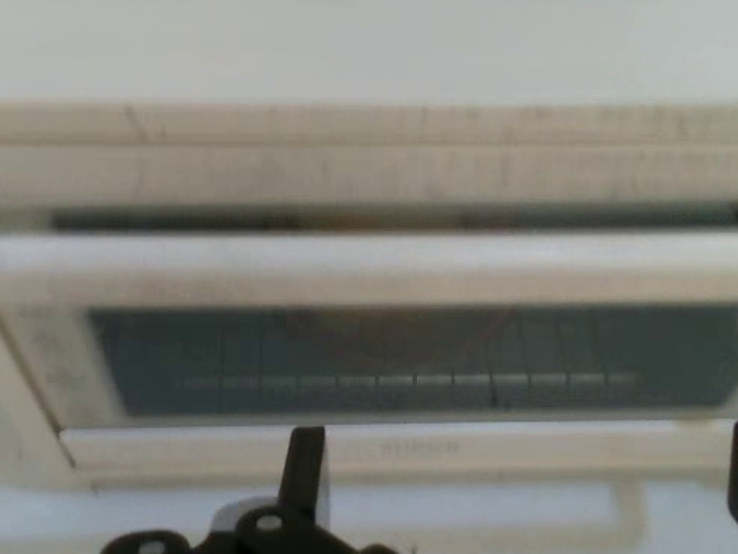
[request] distance from camera to the point at 669,260, in centimeters? Return JSON.
[reply] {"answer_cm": 30.2}
[request] In this image, which is closer: the point at 132,246 or the point at 615,182? Return JSON.
[reply] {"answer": "point at 132,246"}
[request] Depth-wise, which is further back, the point at 543,493 or the handle at 389,266? Return JSON.
[reply] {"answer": "point at 543,493"}
[request] Which one's nearer, the point at 455,116 or the point at 492,337? Return JSON.
[reply] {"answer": "point at 455,116"}
